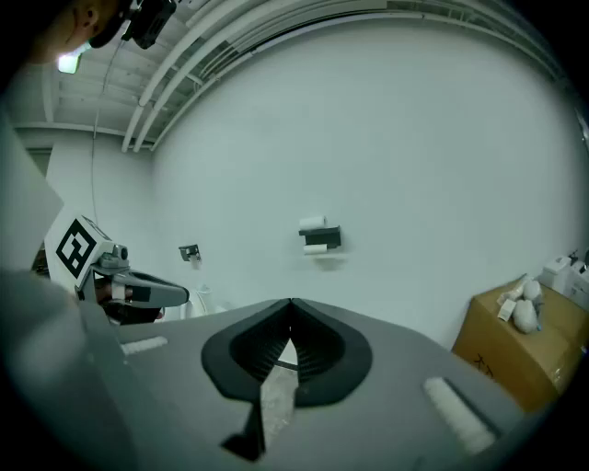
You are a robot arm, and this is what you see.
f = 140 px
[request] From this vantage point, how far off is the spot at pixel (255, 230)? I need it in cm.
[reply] 78.6 cm.
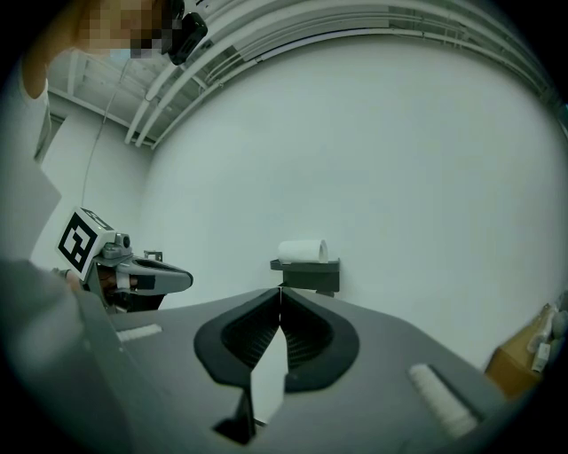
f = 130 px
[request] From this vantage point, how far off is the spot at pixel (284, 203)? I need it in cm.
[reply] 42.9 cm.
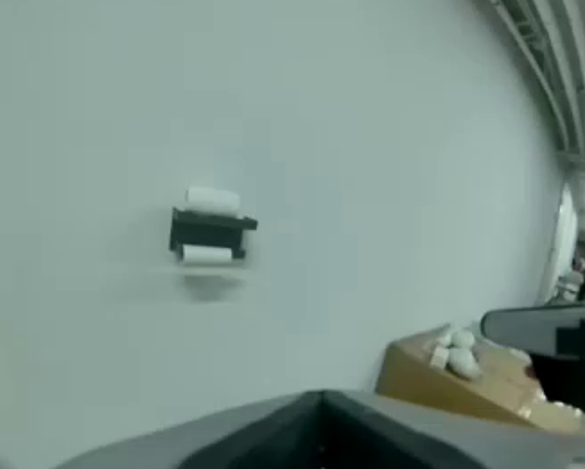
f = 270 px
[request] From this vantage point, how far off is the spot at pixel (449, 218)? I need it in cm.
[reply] 113.9 cm.
